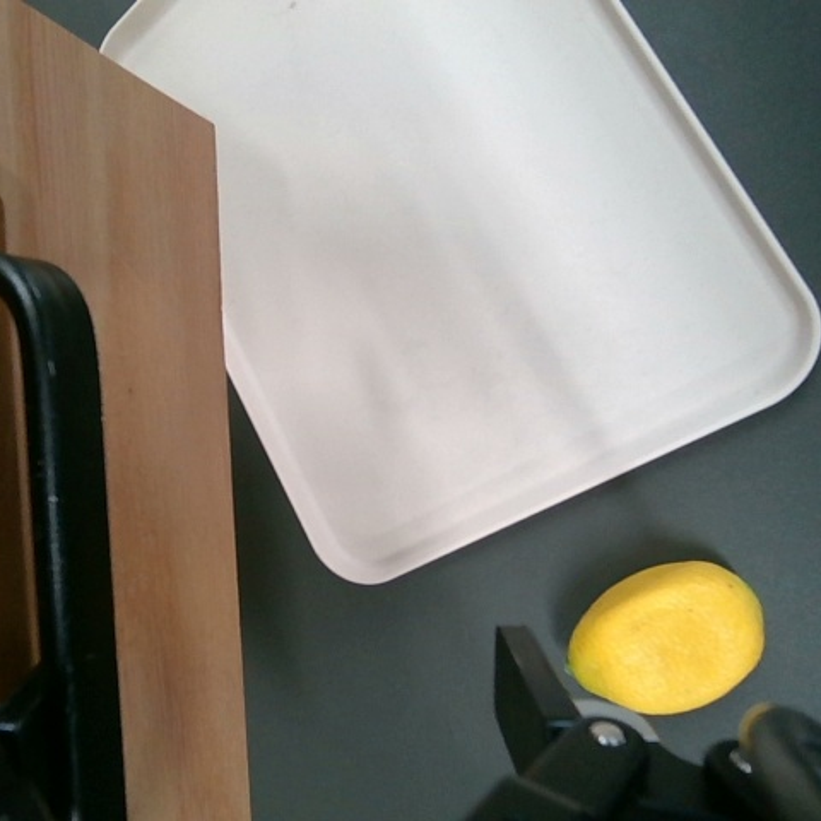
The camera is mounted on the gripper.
### What's the depth to the lemon at x=667, y=635?
Options: 237.2 cm | 27.4 cm | 56.3 cm | 115.6 cm
27.4 cm

### Sanity check: how long is the lemon at x=667, y=635 really?
Options: 8.2 cm | 11.8 cm
8.2 cm

### Distance of the handle at x=65, y=512 from the lens?
Options: 11.7 cm | 6.6 cm | 20.9 cm
11.7 cm

